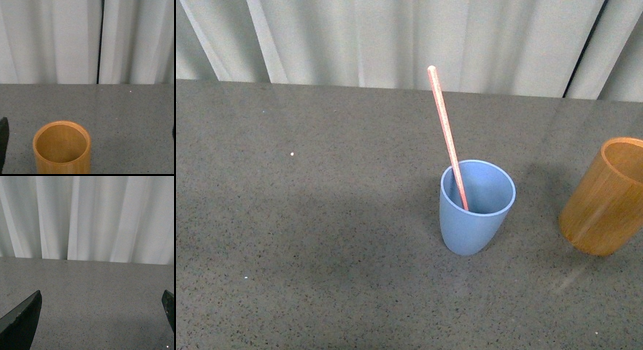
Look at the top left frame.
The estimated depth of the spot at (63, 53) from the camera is 61.8 centimeters.
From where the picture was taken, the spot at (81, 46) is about 59.9 centimeters away.
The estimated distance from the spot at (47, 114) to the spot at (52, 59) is 18.8 centimeters.
